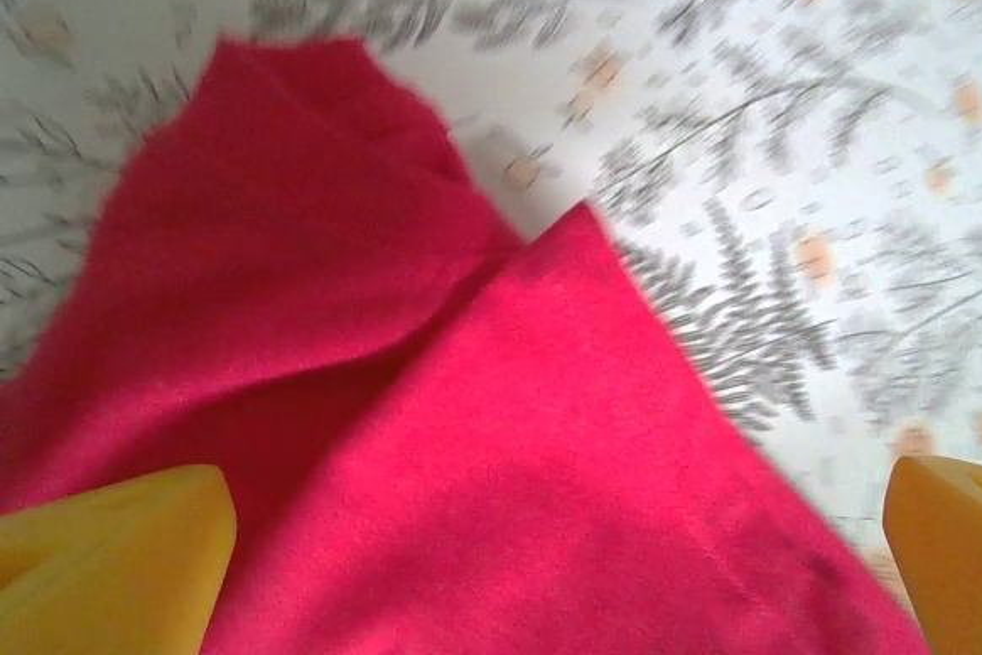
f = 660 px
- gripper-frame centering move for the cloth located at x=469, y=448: 0.8 in to the left, then 1.3 in down
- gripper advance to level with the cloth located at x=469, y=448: 1.8 in
